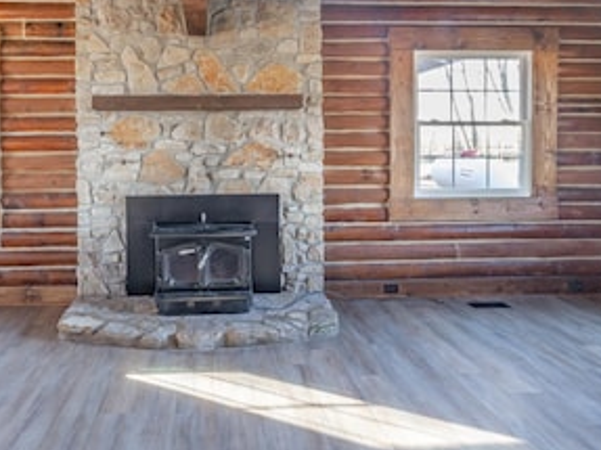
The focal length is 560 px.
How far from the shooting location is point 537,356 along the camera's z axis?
421 cm

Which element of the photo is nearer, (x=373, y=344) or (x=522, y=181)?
(x=373, y=344)

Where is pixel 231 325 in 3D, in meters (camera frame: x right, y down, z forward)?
(-0.54, 0.71, 4.22)

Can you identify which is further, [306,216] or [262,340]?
[306,216]

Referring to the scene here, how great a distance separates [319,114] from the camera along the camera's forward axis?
5.10m

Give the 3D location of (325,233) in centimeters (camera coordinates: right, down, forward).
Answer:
(20, 4, 535)

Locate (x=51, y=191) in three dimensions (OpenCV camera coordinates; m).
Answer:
(-2.30, -0.31, 4.88)

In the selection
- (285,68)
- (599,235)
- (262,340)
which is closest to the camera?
(262,340)

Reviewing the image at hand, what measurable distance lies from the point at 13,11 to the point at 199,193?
2380mm

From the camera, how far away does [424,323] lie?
190 inches

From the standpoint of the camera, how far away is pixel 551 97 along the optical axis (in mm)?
5549

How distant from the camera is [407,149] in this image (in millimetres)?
5351

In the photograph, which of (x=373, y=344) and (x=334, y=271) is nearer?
(x=373, y=344)

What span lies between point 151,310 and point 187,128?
5.24 ft

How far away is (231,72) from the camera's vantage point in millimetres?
4868

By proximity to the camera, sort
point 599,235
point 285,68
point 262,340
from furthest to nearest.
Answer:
point 599,235 > point 285,68 > point 262,340

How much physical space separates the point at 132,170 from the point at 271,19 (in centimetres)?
186

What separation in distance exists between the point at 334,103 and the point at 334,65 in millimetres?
352

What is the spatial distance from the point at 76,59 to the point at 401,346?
3589 millimetres

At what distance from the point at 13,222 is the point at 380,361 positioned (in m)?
3.36

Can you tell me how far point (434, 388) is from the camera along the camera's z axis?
364cm

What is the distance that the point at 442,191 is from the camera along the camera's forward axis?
18.1 ft

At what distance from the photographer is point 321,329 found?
4440mm
